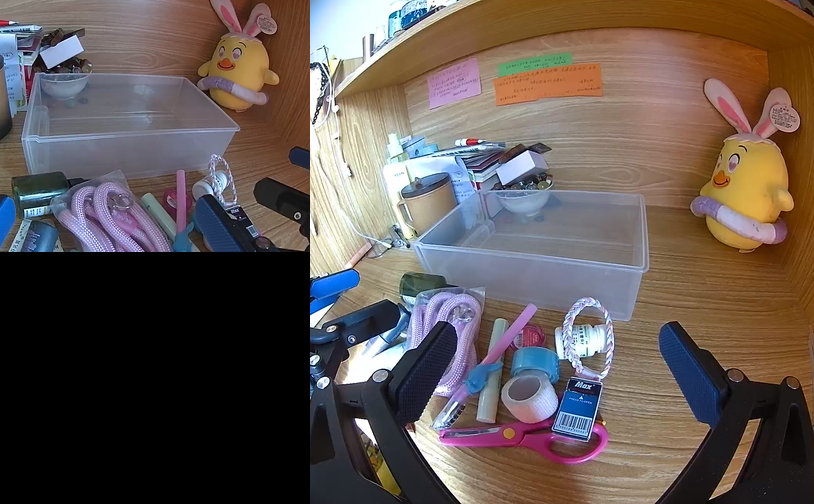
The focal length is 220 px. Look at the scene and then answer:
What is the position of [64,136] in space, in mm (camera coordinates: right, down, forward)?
(-81, 9, 183)

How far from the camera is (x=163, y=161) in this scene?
258 millimetres

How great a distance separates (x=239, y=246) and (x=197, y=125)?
292 millimetres

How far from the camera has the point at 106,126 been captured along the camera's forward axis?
0.338 metres

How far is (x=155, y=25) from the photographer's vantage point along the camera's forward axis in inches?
17.52

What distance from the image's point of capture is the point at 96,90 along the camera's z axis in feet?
1.122

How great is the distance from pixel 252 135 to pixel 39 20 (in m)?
0.484

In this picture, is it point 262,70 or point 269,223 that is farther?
point 262,70

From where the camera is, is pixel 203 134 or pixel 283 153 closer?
pixel 203 134

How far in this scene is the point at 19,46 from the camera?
268mm

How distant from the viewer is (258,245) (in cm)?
7.0

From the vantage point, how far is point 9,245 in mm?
145

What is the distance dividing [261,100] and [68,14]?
1.390 ft

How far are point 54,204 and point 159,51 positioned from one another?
413 mm

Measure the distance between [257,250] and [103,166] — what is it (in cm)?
18.6

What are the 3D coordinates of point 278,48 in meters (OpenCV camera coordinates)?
(0.308, -0.182, 0.440)

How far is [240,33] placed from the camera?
0.446 m

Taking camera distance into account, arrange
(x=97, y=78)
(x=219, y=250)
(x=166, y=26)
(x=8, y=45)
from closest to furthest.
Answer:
1. (x=219, y=250)
2. (x=8, y=45)
3. (x=97, y=78)
4. (x=166, y=26)

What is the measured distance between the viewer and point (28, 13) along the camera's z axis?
1.065 ft

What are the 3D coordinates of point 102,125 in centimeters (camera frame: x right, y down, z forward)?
(-8.3, -0.2, 33.7)

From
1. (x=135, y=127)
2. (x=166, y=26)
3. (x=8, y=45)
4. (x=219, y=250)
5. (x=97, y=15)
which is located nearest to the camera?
(x=219, y=250)

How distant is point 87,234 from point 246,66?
0.420m

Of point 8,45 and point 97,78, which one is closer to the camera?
point 8,45
